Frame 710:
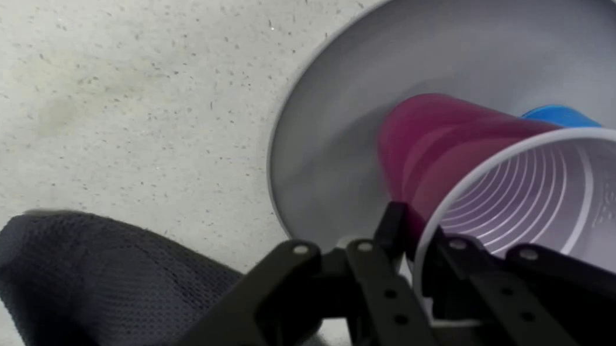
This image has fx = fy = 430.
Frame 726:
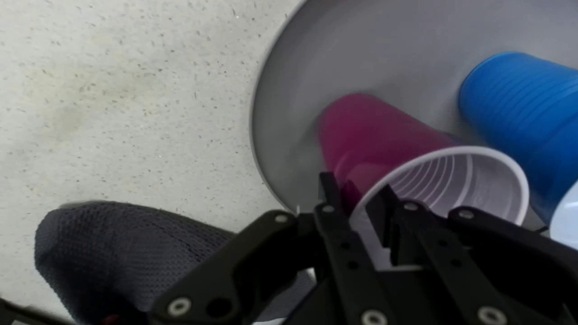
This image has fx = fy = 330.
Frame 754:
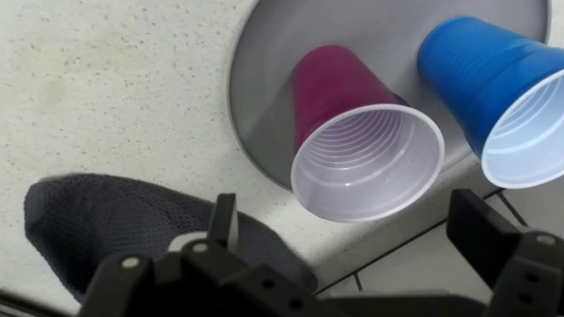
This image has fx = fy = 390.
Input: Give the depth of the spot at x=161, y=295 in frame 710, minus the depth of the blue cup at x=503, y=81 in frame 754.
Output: 4.0 inches
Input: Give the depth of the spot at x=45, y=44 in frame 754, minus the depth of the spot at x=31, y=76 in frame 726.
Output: 2.1 inches
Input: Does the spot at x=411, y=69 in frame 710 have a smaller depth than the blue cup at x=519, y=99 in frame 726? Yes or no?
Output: no
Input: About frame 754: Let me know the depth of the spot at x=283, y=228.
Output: approximately 17.8 inches
